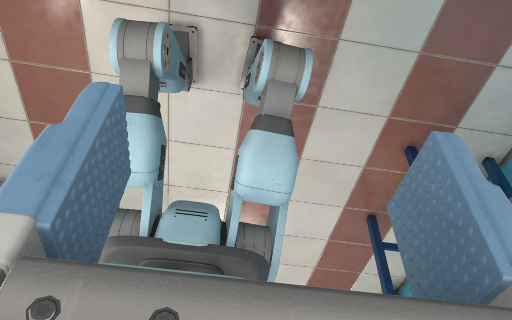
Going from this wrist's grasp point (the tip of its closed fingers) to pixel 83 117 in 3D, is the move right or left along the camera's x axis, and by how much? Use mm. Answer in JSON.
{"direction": "left", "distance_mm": 49}

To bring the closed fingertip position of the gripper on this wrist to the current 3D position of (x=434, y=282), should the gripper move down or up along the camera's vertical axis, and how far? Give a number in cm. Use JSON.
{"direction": "down", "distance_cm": 3.7}

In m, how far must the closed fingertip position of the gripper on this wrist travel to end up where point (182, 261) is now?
0.710

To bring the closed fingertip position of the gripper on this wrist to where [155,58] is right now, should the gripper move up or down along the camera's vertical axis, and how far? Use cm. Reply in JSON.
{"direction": "up", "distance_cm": 22.5}

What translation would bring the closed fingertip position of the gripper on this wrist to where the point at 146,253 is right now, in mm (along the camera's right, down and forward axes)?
(-225, 190, 652)

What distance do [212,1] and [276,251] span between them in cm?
86.8

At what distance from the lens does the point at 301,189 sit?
75.80 inches

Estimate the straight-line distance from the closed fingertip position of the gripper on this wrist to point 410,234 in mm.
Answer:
52

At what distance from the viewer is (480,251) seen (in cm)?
9.3

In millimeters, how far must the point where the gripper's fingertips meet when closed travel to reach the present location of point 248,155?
736

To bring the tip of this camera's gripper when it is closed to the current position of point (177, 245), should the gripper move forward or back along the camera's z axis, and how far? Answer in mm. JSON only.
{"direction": "forward", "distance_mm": 663}

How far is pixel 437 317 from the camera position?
67 millimetres

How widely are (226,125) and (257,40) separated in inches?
16.61

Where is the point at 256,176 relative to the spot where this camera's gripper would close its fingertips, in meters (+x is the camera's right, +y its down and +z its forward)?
(-0.004, 0.039, 0.731)

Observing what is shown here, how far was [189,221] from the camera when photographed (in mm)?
857

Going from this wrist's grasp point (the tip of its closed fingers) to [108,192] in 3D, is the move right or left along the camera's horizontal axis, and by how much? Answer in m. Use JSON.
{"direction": "left", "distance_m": 0.048}

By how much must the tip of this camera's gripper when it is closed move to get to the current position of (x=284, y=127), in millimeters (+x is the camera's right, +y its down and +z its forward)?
(61, -73, 770)

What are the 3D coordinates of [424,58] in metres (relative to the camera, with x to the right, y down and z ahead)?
(0.615, -0.371, 1.424)

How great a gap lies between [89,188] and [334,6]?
134.9 cm

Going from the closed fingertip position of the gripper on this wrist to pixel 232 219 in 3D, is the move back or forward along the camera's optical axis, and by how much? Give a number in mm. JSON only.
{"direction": "forward", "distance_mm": 753}
